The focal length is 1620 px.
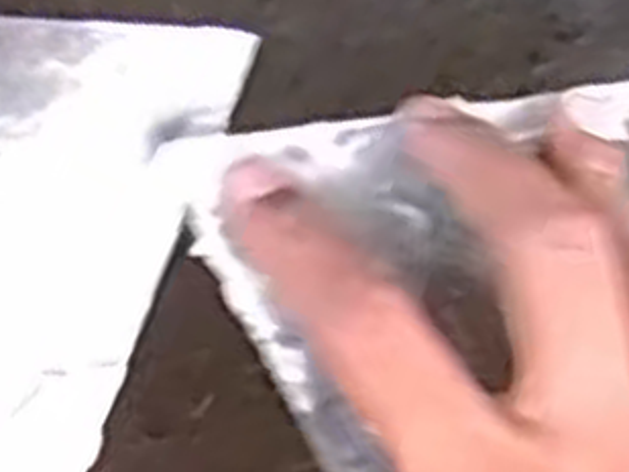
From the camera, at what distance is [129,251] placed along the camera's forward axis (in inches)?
14.44

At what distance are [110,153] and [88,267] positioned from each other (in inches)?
1.09

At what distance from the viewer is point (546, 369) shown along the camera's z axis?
0.318m

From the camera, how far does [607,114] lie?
40.0cm

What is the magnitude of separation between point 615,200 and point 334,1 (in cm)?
75.4

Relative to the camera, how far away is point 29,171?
34.5 cm

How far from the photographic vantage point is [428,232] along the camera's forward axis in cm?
36.2

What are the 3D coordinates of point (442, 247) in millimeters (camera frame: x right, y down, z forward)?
(29, 2, 363)

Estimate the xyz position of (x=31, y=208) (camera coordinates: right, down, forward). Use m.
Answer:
(-0.061, -0.006, 0.349)

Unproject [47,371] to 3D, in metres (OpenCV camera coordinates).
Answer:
(-0.060, 0.030, 0.367)

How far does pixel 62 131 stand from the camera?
0.343 metres

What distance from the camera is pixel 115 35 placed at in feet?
1.119

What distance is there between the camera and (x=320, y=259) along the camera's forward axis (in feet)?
1.056

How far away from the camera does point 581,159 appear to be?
0.368m
